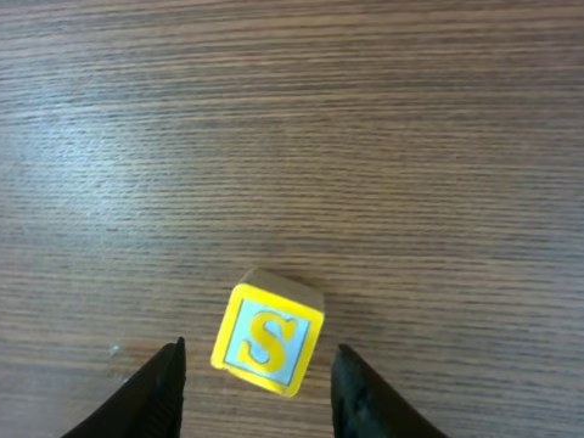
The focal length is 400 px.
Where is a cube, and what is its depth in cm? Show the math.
Position in the image: (274, 316)
Opposite edges: (226, 314), (314, 348)
Size in pixels = √((314 - 226)² + (348 - 314)²) = 94 px
Actual size ≈ 3.1 cm
Depth = focal length × actual size / size in pixels = 400 × 3.1 / 94 = 13.2 cm
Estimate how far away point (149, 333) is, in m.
0.165
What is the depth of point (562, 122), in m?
0.141
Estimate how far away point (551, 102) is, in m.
0.141
